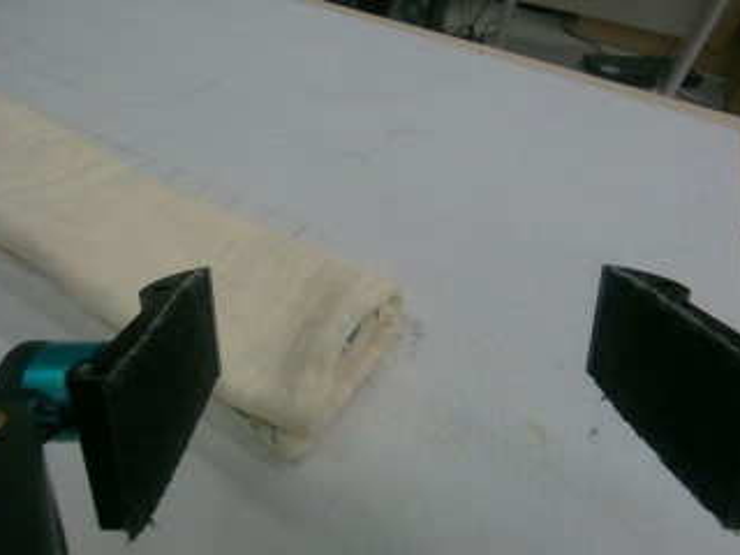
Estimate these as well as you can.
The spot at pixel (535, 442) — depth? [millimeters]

175 mm.

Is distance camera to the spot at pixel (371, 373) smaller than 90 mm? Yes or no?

No.

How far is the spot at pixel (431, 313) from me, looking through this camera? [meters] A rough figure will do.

The spot at pixel (431, 313) sits about 0.21 m away.

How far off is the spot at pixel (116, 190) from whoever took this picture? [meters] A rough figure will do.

The depth is 0.21 m.

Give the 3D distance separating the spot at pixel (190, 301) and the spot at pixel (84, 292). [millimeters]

That's roughly 104 mm.

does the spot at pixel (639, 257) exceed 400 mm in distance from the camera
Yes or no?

No.

